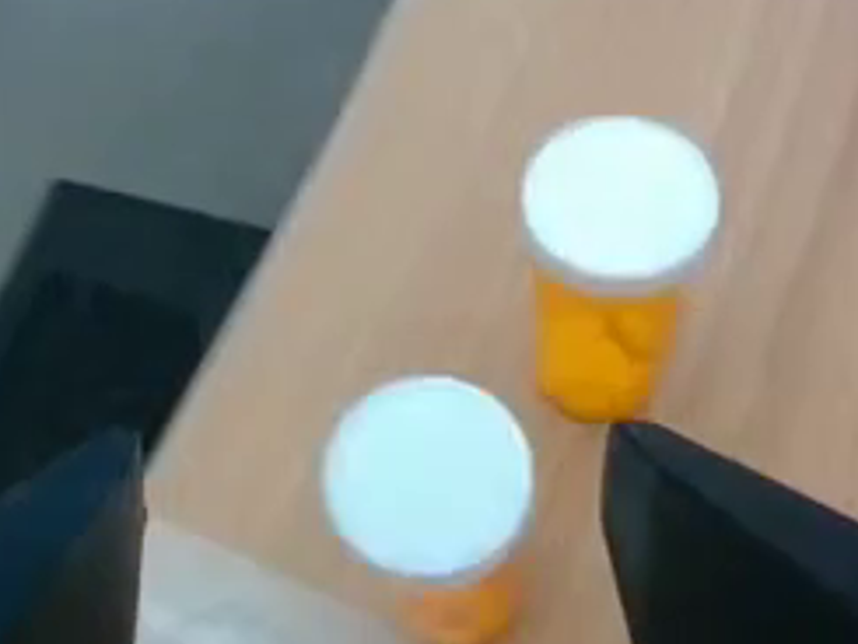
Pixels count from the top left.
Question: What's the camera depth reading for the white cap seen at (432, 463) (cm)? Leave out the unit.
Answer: 14.3

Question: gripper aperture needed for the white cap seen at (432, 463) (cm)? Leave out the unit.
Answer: 2.6

